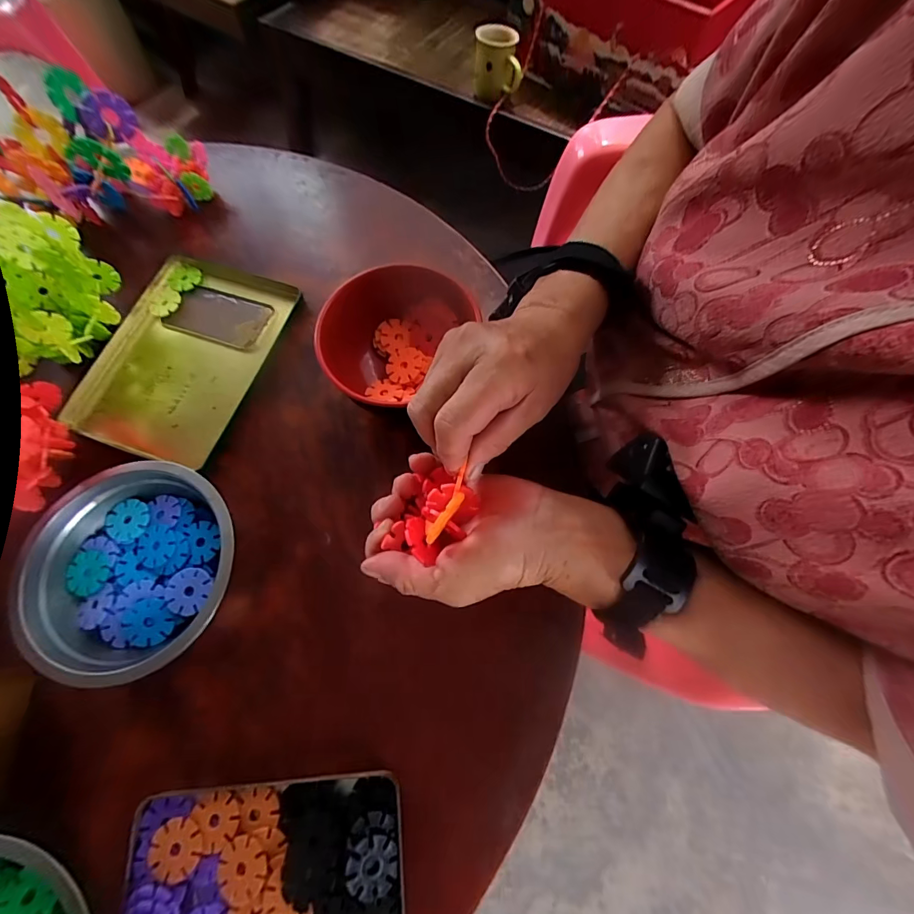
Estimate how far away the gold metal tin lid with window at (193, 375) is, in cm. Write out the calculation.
Opposite edges: (233, 269), (126, 451)
True size ≈ 19.7 cm
Size in pixels = sqrt((233 - 126)^2 + (451 - 269)^2) = 211 px
Focal length ≈ 420 px
Distance = focal length * true size / size in pixels = 420 * 19.7 / 211 = 39.2 cm
